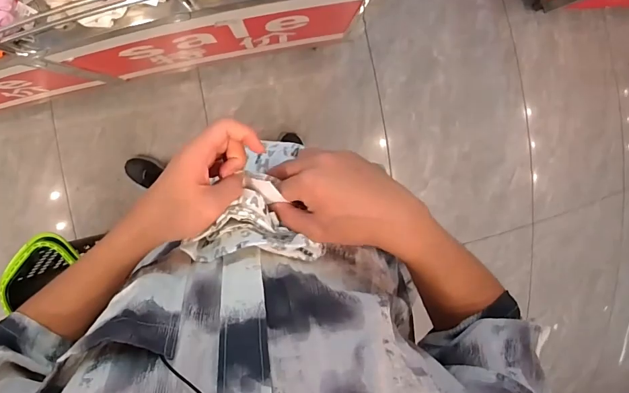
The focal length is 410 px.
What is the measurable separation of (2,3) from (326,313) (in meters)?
0.78

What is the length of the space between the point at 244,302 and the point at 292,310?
0.04m

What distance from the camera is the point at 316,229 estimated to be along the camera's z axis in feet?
1.16

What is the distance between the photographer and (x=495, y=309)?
39.0 centimetres

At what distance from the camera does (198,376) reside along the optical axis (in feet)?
0.78

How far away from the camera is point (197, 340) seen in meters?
0.27

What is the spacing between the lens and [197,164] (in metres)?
0.33

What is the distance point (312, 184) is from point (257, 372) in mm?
158

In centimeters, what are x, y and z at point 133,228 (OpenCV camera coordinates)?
(-15.1, 2.9, 32.4)

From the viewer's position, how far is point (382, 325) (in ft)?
0.98

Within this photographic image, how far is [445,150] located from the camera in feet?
4.71

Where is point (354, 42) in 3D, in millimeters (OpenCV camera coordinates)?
(149, -495, 1304)

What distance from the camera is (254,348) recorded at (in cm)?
26.1

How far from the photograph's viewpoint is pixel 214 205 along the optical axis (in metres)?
0.34

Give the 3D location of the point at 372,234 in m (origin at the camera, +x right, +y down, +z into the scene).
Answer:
(0.049, 0.031, 0.340)
